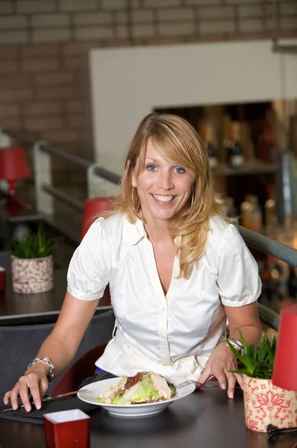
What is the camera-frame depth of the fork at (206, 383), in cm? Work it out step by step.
Opposite edges: (176, 384), (243, 385)
True size across the line of sight ≈ 13.4 cm
Apparent size = √((243 − 176)² + (385 − 384)²) = 67 px
Focal length ≈ 1080 px
Depth = focal length × true size ÷ apparent size = 1080 × 13.4 ÷ 67 = 216.0 cm
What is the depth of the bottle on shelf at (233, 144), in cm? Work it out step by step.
Opposite edges: (232, 121), (237, 167)
True size across the line of sight ≈ 30.7 cm
Apparent size = √((237 − 232)² + (167 − 121)²) = 46 px
Depth = focal length × true size ÷ apparent size = 1080 × 30.7 ÷ 46 = 720.8 cm
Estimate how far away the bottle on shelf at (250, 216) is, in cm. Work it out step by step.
Opposite edges: (249, 194), (252, 230)
True size across the line of sight ≈ 23.7 cm
Apparent size = √((252 − 249)² + (230 − 194)²) = 36 px
Depth = focal length × true size ÷ apparent size = 1080 × 23.7 ÷ 36 = 711.0 cm
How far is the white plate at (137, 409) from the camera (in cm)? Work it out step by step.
Opposite edges: (78, 392), (190, 394)
True size across the line of sight ≈ 21.2 cm
Apparent size = √((190 − 78)² + (394 − 392)²) = 112 px
Depth = focal length × true size ÷ apparent size = 1080 × 21.2 ÷ 112 = 204.4 cm
